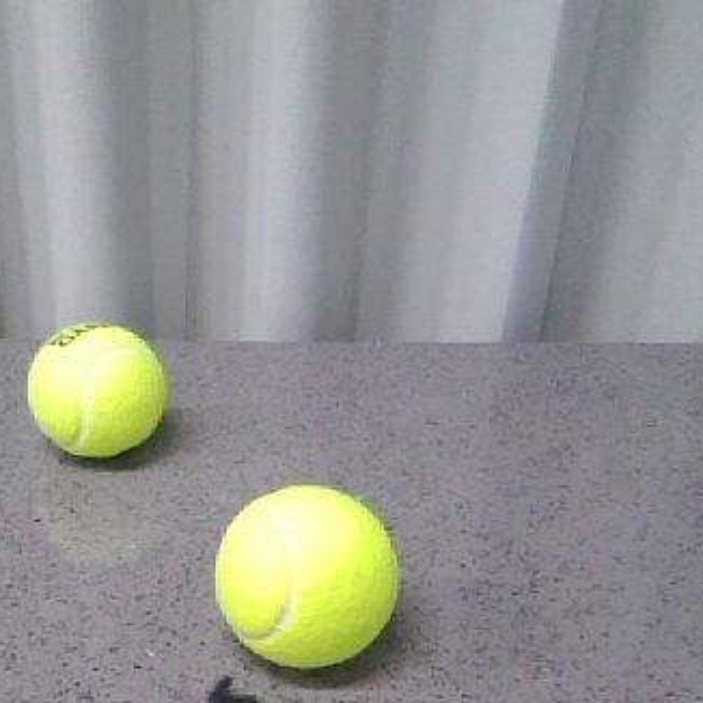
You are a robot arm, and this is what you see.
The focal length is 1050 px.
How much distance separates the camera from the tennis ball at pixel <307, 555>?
approx. 36.4 centimeters
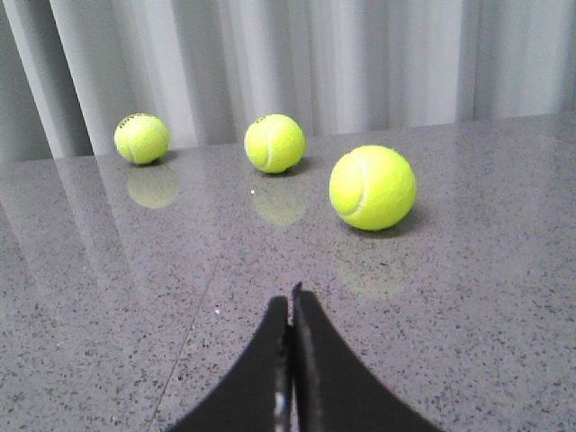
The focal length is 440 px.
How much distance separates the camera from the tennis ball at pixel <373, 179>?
approx. 32.3 centimeters
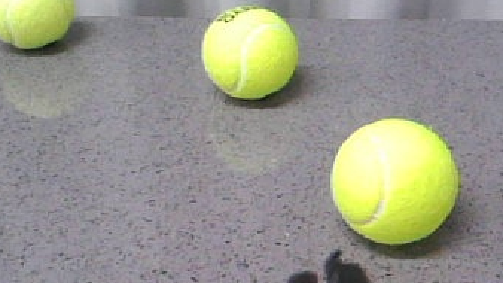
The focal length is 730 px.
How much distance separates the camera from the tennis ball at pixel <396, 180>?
approx. 36.2 centimeters
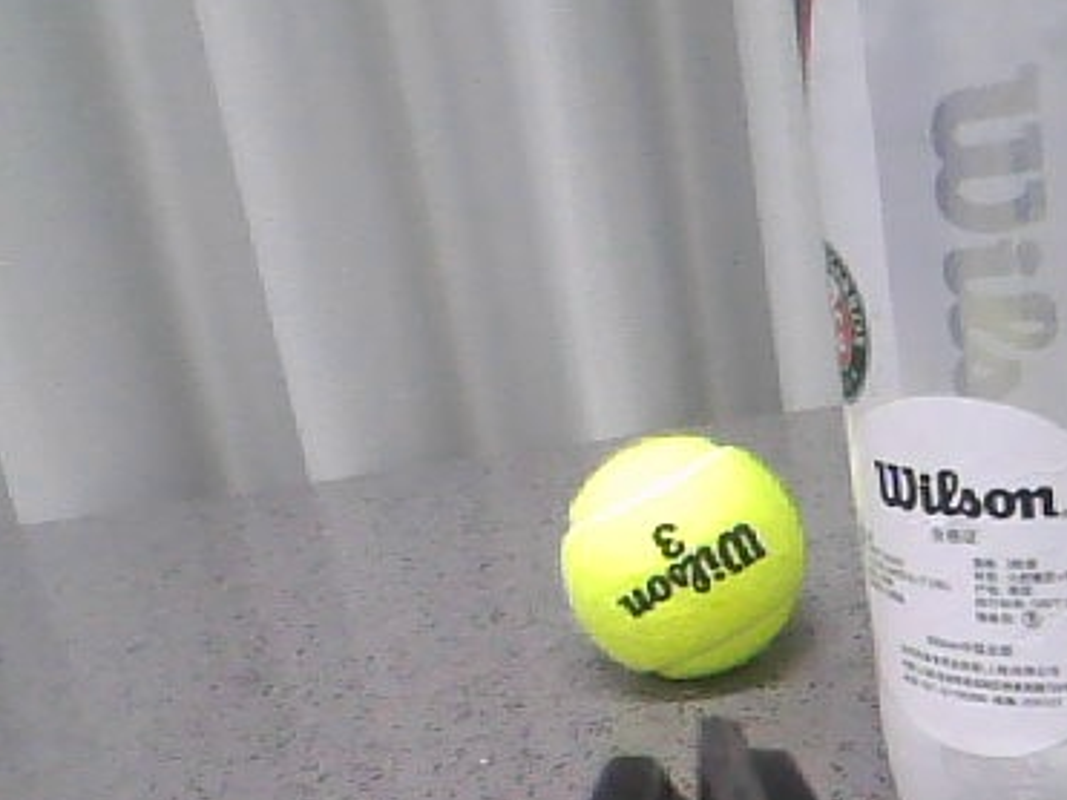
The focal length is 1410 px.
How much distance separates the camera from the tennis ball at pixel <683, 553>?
approx. 36.6 centimeters
